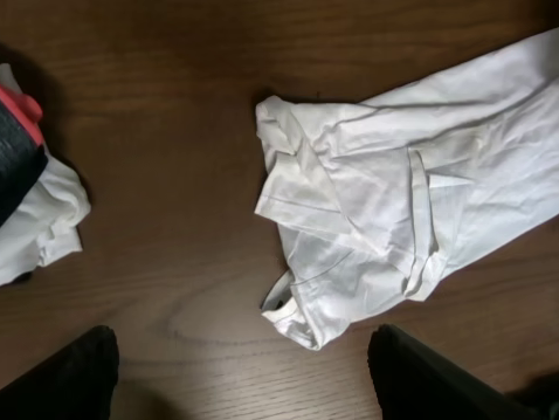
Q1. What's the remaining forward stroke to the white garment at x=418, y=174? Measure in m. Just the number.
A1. 0.313

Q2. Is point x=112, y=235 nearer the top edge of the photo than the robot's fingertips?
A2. yes

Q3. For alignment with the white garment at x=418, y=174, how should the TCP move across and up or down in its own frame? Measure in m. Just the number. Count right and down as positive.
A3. [+0.187, +0.072]

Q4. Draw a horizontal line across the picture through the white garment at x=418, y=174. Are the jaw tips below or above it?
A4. below

